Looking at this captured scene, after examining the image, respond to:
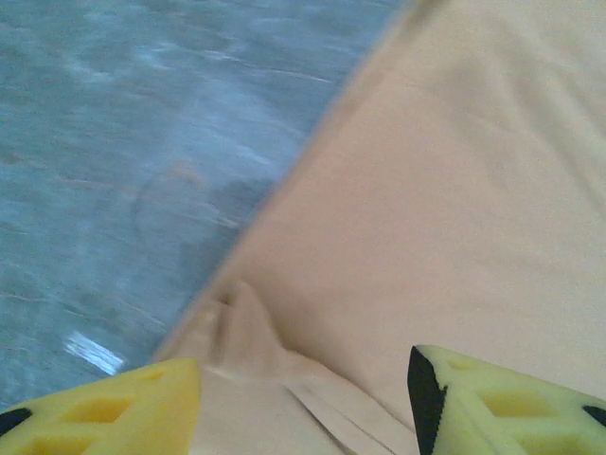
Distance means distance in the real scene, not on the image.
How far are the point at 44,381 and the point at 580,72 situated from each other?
302 millimetres

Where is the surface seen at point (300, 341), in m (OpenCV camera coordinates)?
(0.001, 0.055, 0.180)

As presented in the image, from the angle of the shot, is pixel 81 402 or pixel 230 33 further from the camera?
pixel 230 33

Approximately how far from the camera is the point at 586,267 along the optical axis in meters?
0.202

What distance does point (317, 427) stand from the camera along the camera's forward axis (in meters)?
0.185

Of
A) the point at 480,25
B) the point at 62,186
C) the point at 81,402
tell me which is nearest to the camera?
the point at 81,402

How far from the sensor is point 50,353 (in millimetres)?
164

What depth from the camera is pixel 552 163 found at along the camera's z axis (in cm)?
19.4

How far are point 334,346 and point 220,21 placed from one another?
0.160 m

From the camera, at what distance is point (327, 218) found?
0.584 ft

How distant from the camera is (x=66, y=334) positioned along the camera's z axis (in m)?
0.164

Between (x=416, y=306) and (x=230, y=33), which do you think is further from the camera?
(x=416, y=306)

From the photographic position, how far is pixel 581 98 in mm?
194

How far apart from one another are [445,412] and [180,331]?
134mm

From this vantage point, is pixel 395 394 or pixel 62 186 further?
pixel 395 394

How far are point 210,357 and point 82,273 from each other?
69mm

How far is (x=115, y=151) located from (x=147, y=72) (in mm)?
37

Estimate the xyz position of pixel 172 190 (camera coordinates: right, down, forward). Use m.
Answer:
(-0.056, -0.017, 0.167)

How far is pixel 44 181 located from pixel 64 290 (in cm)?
4.8

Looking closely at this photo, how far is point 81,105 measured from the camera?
0.520 feet

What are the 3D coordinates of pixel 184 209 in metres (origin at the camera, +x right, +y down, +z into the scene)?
(-0.052, -0.009, 0.168)

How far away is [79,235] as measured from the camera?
16.2cm

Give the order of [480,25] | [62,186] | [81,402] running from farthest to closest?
[480,25] > [62,186] > [81,402]
